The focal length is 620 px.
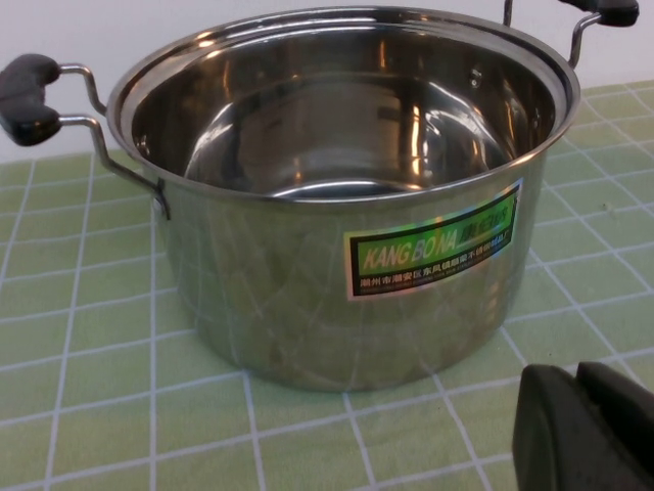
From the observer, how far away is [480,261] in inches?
11.10

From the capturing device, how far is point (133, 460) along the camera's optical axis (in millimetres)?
293

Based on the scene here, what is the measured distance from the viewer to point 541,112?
1.054 ft

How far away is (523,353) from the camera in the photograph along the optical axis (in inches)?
13.16

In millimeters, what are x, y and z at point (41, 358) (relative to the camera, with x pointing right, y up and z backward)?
(-158, -59, -349)

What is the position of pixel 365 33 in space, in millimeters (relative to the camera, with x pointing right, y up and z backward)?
(28, 146, -410)

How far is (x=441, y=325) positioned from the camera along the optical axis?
0.30m

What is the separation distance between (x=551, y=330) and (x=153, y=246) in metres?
0.26

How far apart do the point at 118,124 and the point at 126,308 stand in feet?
0.43

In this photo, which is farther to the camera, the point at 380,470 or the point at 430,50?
the point at 430,50

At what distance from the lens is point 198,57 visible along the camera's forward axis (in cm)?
37.8

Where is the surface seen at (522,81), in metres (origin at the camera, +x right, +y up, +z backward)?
(0.111, 0.096, -0.345)

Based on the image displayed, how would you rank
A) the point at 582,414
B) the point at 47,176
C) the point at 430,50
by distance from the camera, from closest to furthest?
the point at 582,414 < the point at 430,50 < the point at 47,176

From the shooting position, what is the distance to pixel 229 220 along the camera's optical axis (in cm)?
25.4

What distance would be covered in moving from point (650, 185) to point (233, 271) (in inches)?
13.24

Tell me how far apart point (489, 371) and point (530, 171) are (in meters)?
0.11

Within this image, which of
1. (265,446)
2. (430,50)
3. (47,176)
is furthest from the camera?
(47,176)

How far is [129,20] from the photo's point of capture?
0.49 m

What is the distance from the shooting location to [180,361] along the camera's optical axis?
0.34 m

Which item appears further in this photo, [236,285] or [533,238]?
[533,238]

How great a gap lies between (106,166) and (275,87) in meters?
0.18

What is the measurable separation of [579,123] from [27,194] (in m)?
0.46

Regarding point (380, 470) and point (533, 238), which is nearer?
point (380, 470)
